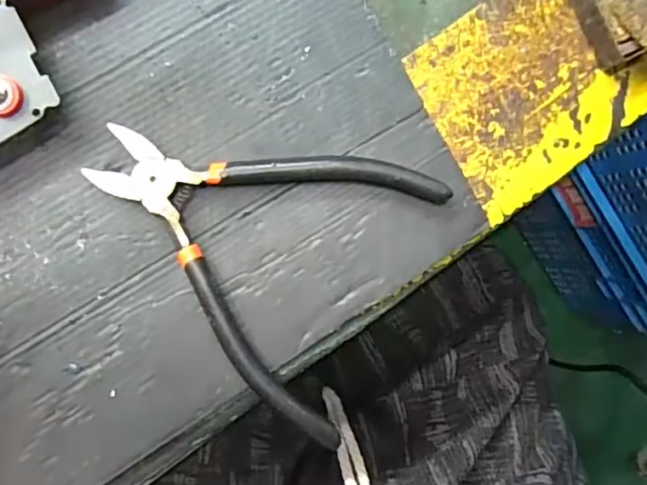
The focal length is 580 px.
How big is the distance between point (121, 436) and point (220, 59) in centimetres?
16.8

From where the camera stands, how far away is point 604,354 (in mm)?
1121

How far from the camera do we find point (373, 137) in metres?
0.265

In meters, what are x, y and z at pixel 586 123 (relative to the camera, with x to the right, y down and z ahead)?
(0.129, -0.058, 0.283)

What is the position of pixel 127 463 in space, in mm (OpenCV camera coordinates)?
(-83, 94, 247)

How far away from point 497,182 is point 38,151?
206mm

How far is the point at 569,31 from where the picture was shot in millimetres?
282

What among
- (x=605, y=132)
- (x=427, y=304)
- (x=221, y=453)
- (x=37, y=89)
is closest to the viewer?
(x=37, y=89)

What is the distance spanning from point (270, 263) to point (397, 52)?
0.115 m

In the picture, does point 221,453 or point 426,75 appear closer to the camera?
point 426,75

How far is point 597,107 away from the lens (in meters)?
0.284

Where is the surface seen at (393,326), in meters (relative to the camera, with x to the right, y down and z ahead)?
(0.050, 0.060, 0.414)

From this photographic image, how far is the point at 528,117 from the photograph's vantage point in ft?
0.915

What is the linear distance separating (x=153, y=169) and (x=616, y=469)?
1.185 metres

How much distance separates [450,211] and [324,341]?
0.273ft

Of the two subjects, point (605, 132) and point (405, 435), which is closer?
point (605, 132)

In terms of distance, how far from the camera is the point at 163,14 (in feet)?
0.834

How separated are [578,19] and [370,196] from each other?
13.7 centimetres

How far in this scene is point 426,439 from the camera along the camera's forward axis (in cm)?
37.0

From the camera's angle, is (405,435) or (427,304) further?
(427,304)

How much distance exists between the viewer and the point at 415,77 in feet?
0.894

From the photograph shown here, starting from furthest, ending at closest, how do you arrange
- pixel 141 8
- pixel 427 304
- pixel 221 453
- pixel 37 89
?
pixel 427 304 > pixel 221 453 > pixel 141 8 > pixel 37 89

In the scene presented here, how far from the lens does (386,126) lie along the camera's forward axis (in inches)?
10.51
